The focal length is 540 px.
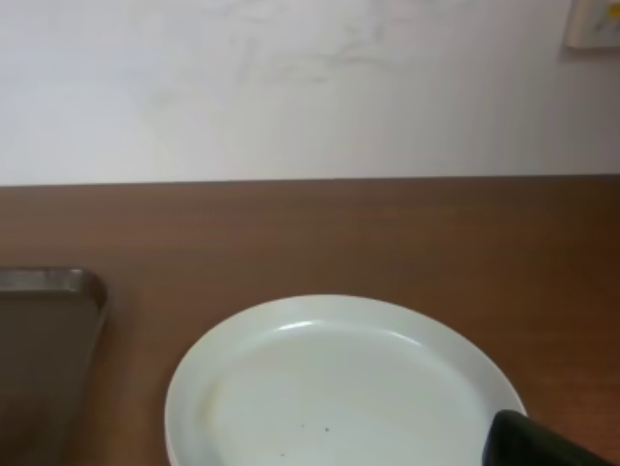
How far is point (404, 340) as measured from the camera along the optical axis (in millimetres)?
360

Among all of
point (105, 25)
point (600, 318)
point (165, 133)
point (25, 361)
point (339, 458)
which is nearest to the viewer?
point (339, 458)

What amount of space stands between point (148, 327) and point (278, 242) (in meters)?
0.161

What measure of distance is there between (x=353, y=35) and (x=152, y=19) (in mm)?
207

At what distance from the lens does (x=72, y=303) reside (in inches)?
15.64

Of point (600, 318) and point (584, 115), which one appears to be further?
point (584, 115)

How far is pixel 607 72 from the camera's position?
621 mm

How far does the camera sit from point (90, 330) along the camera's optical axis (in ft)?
1.217

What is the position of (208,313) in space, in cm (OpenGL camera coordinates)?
(-7.7, -6.1, -40.1)

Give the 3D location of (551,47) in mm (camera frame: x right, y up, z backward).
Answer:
(244, 191, -600)

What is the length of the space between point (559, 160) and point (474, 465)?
1.542 ft

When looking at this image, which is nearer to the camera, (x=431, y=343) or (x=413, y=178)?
(x=431, y=343)

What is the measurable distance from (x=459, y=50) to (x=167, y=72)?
30.6 cm

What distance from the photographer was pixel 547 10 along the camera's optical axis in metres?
0.582

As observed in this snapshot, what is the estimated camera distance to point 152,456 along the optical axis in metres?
0.286

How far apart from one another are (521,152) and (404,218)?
0.622 ft

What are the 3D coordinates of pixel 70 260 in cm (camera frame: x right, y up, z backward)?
(-21.5, -2.5, -45.8)

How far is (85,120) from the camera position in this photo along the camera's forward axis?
1.874 feet

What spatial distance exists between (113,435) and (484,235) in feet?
1.244

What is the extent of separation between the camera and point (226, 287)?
435 mm

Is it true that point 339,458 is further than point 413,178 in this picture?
No

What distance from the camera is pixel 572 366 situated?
0.378m

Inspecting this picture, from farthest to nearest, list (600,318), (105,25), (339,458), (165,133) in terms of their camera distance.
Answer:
(165,133), (105,25), (600,318), (339,458)
